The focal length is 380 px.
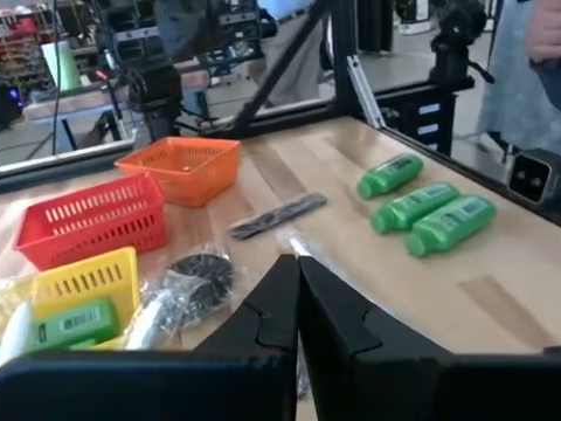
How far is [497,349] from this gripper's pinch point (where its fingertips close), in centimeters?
23.6

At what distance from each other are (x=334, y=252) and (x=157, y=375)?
0.383 metres

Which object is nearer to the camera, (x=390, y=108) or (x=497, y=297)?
(x=497, y=297)

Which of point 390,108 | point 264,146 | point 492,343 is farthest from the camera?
point 390,108

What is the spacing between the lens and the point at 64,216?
1.638 ft

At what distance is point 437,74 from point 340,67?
0.851 ft

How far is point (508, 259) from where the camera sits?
1.178ft

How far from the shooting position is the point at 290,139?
0.758 meters

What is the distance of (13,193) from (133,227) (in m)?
0.456

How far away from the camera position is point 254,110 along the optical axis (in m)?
0.799

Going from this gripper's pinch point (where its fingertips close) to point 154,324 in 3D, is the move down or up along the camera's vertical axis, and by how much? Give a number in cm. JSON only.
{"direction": "down", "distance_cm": 4.8}

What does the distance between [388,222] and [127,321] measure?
0.939ft

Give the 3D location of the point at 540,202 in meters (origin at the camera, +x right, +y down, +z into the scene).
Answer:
(0.274, -0.008, 0.408)

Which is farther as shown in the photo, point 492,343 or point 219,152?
point 219,152

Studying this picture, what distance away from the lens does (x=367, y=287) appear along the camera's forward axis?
1.158ft

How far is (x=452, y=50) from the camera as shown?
84.3 cm

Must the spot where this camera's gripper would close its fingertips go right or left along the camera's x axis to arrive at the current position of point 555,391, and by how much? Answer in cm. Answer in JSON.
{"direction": "right", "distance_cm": 2.0}

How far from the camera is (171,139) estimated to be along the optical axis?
2.179ft

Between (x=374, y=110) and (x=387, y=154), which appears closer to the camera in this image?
(x=387, y=154)

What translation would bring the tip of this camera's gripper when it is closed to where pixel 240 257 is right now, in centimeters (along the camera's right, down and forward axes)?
(-5.1, 3.3, 31.2)

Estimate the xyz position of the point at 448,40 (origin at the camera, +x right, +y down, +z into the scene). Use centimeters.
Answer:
(36.2, -36.9, 83.3)

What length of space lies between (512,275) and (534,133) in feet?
9.494

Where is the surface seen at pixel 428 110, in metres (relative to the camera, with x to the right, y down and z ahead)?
(0.341, -0.232, 0.890)

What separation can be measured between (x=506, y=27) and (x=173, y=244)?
122.69 inches

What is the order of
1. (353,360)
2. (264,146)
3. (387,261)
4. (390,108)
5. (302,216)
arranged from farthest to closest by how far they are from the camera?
(390,108), (264,146), (302,216), (387,261), (353,360)

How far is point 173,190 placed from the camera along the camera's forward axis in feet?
1.752

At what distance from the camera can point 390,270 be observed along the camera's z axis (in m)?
0.369
